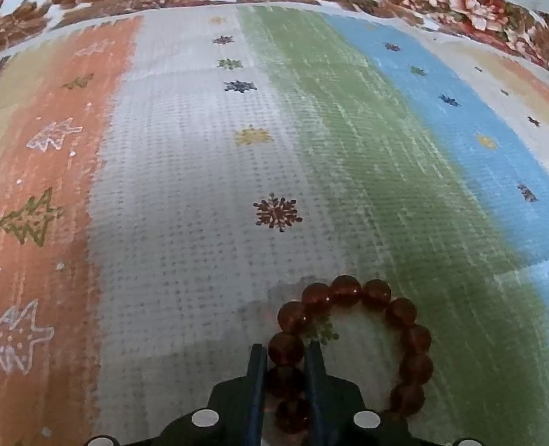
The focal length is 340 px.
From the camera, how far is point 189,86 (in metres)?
0.237

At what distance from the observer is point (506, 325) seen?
0.135 meters

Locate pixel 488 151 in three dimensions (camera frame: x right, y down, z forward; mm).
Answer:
(171, -64, 232)

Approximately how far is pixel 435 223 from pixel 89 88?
0.270 meters

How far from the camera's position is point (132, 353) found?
0.115 meters

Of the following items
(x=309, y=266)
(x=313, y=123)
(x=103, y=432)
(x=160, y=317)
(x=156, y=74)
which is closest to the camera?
(x=103, y=432)

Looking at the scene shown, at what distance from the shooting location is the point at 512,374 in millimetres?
118

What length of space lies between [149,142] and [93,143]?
0.039m

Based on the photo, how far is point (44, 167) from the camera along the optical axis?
0.573 ft

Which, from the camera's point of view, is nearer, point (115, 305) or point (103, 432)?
point (103, 432)

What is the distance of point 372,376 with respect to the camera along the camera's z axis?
11.8cm

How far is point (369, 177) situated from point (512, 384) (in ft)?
0.439

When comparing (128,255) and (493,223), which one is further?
(493,223)

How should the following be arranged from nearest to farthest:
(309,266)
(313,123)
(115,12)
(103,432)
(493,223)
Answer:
(103,432), (309,266), (493,223), (313,123), (115,12)

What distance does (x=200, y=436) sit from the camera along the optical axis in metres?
0.061

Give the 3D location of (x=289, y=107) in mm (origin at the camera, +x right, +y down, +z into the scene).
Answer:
(10, -81, 226)

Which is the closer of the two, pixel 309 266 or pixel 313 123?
pixel 309 266

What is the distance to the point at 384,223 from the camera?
6.61 inches

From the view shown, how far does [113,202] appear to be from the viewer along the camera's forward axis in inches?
6.32

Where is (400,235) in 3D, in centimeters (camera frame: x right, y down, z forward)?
(6.4, 0.5, 16.4)

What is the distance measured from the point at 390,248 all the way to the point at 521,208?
124mm

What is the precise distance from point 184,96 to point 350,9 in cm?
37.9

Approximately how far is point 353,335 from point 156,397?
0.081 metres
